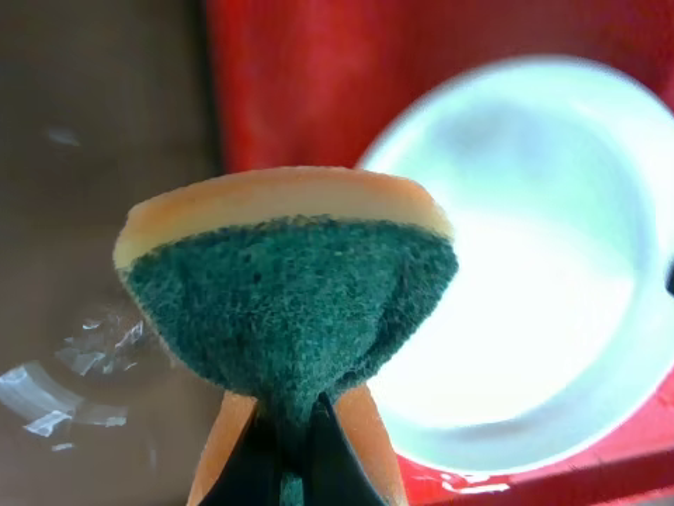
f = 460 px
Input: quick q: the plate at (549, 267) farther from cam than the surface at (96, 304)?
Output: Yes.
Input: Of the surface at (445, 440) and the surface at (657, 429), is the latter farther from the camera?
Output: Yes.
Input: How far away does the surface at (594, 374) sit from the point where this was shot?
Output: 9.9 inches.
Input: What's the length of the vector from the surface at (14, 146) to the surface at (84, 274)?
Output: 2.2 inches.
